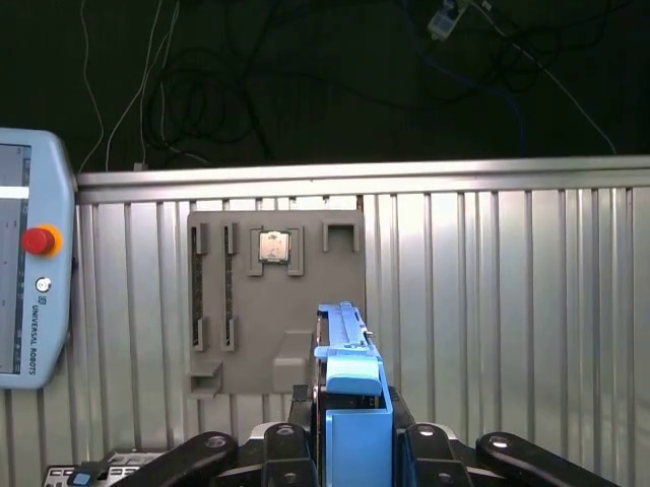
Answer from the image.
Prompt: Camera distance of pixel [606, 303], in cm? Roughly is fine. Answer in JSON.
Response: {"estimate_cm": 48}

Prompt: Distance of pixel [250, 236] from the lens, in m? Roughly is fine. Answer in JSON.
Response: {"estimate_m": 0.47}

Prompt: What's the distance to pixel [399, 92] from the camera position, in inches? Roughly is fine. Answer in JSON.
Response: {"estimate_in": 51}

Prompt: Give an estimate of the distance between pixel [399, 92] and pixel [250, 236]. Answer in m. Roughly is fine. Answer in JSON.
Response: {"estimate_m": 1.03}

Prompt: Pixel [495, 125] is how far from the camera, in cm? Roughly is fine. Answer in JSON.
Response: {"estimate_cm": 131}

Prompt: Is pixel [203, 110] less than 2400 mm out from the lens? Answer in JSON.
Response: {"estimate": true}

